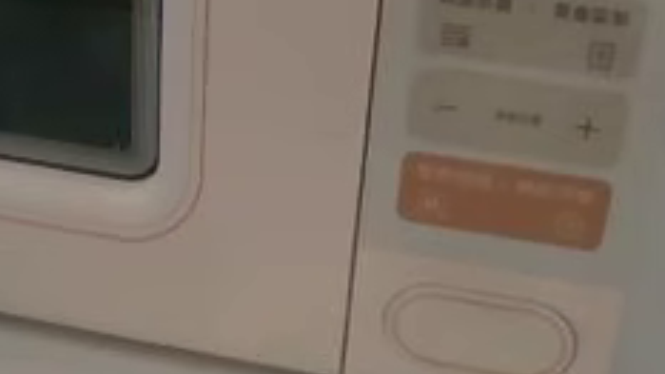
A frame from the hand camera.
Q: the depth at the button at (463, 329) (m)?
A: 0.338 m
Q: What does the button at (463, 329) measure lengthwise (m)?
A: 0.056 m
